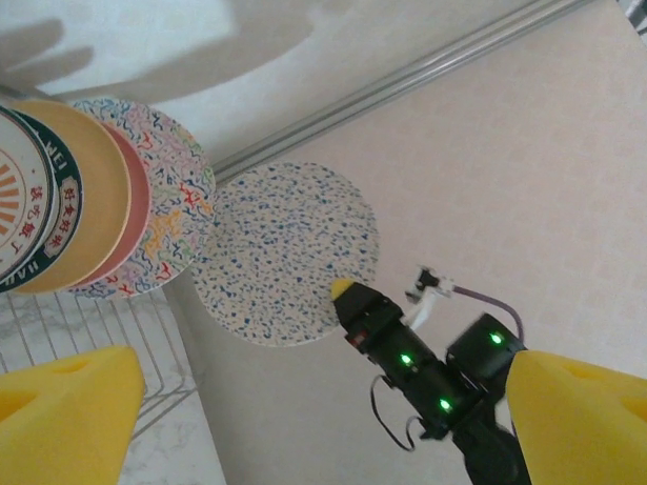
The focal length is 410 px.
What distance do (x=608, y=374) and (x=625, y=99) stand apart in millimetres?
796

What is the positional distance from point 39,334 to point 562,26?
0.932 m

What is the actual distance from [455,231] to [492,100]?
9.70 inches

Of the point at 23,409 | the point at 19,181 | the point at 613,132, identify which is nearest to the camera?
the point at 23,409

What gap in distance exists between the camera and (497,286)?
2.266 feet

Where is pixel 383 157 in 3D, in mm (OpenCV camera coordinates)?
(111, -158, 766)

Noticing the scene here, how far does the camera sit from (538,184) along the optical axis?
27.39 inches

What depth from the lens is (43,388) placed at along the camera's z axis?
7.1cm

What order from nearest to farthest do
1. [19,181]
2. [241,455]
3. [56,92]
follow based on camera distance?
[19,181], [56,92], [241,455]

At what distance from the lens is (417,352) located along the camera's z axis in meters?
0.436

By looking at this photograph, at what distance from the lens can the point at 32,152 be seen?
0.352 meters

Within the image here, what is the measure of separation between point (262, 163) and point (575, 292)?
59.5 cm

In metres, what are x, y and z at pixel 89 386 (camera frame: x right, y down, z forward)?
(-0.044, 0.027, 0.076)

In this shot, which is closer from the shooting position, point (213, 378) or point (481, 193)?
point (481, 193)

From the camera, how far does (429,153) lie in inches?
29.39

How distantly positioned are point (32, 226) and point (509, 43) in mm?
784

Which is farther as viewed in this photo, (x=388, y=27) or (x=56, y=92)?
(x=388, y=27)

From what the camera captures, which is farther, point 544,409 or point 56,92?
point 56,92

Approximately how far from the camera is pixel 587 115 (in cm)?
69.1

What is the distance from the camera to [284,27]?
1.773ft

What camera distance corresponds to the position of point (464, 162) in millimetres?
730

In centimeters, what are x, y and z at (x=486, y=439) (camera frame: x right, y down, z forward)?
(14.9, 18.0, 37.5)

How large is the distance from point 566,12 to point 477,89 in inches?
7.75
